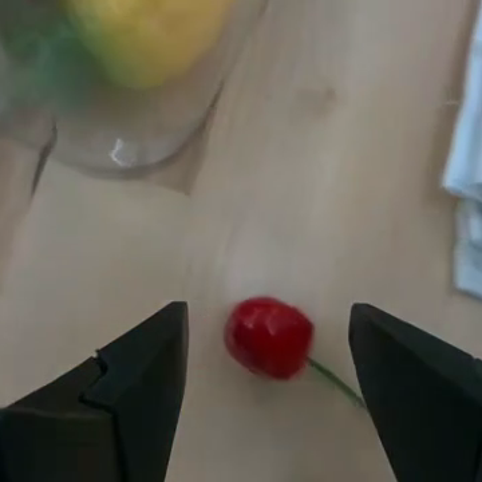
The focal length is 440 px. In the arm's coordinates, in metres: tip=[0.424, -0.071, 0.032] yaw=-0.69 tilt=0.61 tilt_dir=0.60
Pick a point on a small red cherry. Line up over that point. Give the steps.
Small red cherry: pixel (268, 328)
Spot straight below the gripper: (267, 321)
Offset right in the picture: about 0.001 m
Offset up in the picture: about -0.002 m
Picture right, in the arm's axes = (cos(yaw), sin(yaw)) = (cos(-0.69), sin(-0.69)) = (0.771, -0.637)
Picture up, in the arm's axes = (-sin(yaw), cos(yaw)) = (0.637, 0.771)
Move = offset right * picture right + offset up * picture up = 0.001 * (0.771, -0.637) + (-0.002) * (0.637, 0.771) = (-0.001, -0.002) m
New position = tip + move = (0.424, -0.071) + (-0.001, -0.002) = (0.423, -0.073) m
Distance to move = sqrt((-0.001)^2 + (-0.002)^2) = 0.002 m
Lined up before the move (within 0.02 m)? 0.002 < 0.02, so yes
